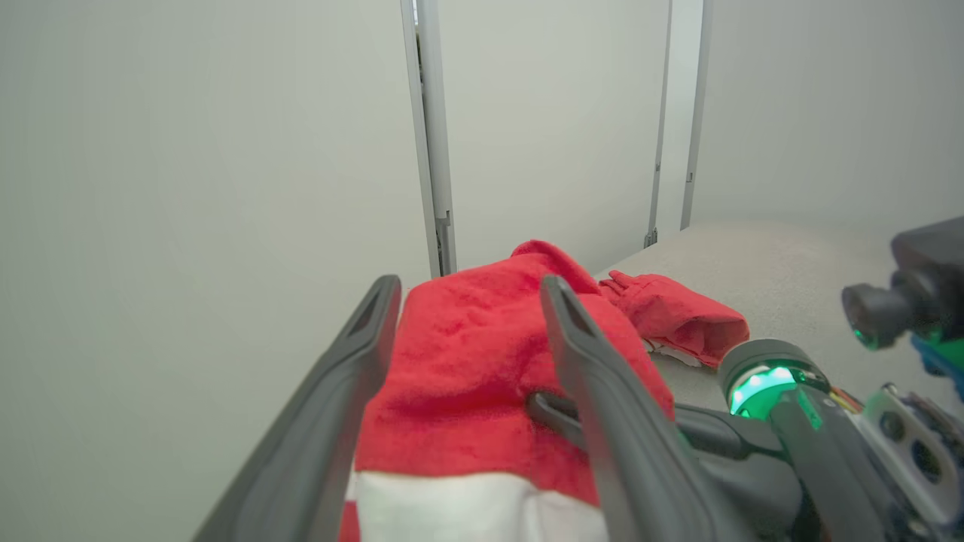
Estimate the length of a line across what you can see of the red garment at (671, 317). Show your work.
True size ≈ 7.6 cm
Opposite edges: (660, 342), (685, 286)
Size in the image = √((685 - 660)² + (342 - 286)²) = 61 px
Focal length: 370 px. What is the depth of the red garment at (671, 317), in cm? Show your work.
Depth = focal length × true size / size in the image = 370 × 7.6 / 61 = 46.1 cm
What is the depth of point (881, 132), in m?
0.846
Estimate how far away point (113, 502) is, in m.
0.478
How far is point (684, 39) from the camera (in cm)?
114.3
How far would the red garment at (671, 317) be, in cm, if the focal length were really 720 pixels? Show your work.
Depth = focal length × true size / size in the image = 720 × 7.6 / 61 = 89.7 cm
